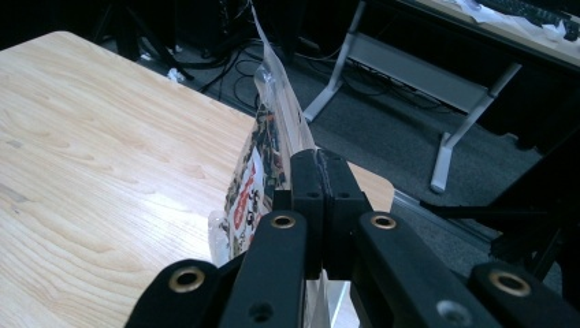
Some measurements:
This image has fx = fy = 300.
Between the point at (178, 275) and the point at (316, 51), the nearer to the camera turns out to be the point at (178, 275).
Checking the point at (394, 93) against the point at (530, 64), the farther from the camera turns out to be the point at (394, 93).
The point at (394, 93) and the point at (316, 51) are 56 cm apart.
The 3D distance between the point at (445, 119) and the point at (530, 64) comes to 94 cm.
